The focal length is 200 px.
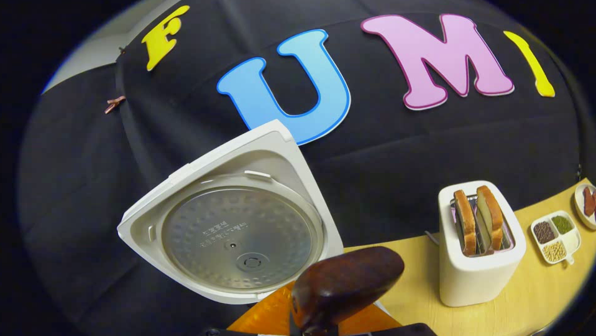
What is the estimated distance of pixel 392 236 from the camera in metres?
0.50

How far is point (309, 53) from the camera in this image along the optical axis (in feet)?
1.29

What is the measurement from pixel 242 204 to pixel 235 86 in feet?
1.35

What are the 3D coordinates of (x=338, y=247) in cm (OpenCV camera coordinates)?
(4.8, 10.6, 21.5)

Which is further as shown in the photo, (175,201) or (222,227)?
(222,227)

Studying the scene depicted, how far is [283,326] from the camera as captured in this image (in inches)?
2.55

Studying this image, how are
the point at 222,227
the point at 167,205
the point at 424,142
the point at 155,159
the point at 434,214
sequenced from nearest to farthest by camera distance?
the point at 167,205 → the point at 222,227 → the point at 424,142 → the point at 434,214 → the point at 155,159

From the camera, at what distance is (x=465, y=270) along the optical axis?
153mm

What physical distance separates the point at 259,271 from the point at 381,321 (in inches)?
7.55

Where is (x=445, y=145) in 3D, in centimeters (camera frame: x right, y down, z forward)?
(35.1, -7.5, 38.2)

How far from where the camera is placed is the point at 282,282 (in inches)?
9.03

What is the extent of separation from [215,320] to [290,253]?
74.0cm

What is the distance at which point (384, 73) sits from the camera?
1.213 feet

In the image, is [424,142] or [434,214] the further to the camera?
[434,214]

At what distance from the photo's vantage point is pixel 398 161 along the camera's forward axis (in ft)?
1.42

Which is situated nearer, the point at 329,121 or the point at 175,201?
the point at 175,201

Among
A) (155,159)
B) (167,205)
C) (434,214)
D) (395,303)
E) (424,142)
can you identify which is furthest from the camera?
(155,159)

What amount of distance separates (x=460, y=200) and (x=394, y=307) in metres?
0.26

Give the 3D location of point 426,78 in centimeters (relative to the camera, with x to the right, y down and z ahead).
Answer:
(28.1, -24.8, 34.2)

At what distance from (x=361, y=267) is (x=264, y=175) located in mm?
133

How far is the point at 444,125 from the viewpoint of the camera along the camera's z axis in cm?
36.8

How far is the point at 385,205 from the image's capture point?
47.6 cm

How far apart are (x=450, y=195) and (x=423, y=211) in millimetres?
183
